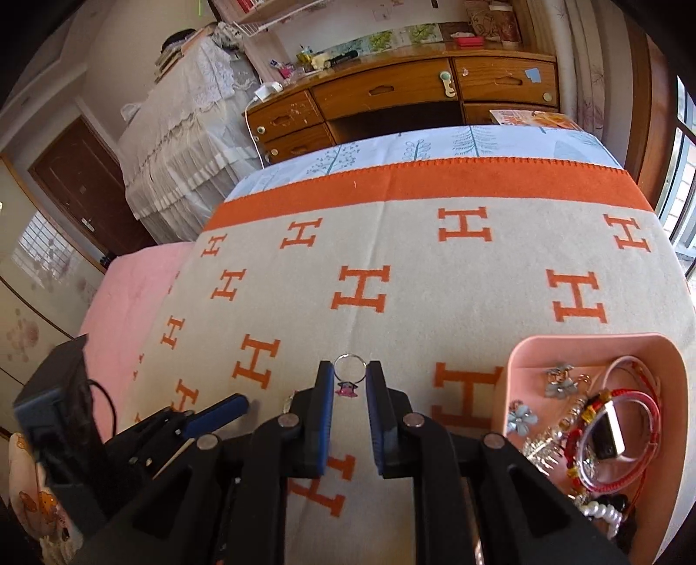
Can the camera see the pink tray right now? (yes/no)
yes

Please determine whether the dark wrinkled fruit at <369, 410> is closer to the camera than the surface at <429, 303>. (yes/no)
not in view

